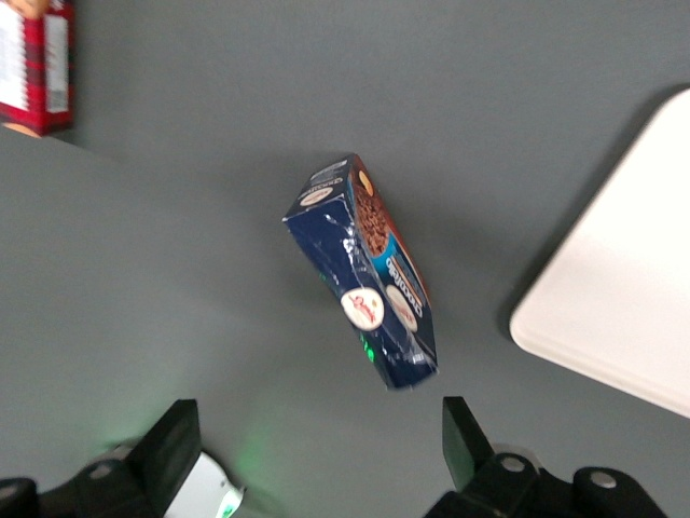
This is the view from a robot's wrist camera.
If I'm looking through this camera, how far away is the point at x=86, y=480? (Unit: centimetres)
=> 10.0 centimetres, roughly.
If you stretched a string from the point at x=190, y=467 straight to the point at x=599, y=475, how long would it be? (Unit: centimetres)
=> Roughly 12.1 centimetres.
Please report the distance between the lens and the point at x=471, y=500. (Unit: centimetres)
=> Estimated at 8.4 centimetres.
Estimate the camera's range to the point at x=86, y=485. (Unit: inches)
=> 3.9 inches, roughly.
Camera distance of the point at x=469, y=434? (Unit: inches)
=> Depth: 4.7 inches.
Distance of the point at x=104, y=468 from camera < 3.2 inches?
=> No.
